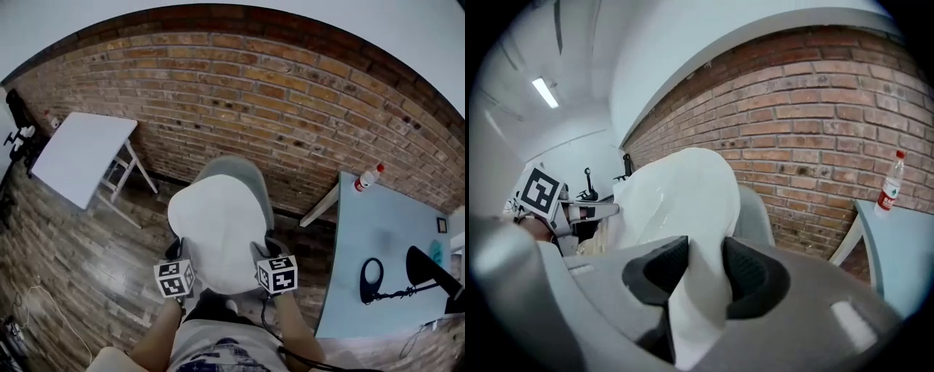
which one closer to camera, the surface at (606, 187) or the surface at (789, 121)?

surface at (789, 121)

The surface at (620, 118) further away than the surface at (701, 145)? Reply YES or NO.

YES.

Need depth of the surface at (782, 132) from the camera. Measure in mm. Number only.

373

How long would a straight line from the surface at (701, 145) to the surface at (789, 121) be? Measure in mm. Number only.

518

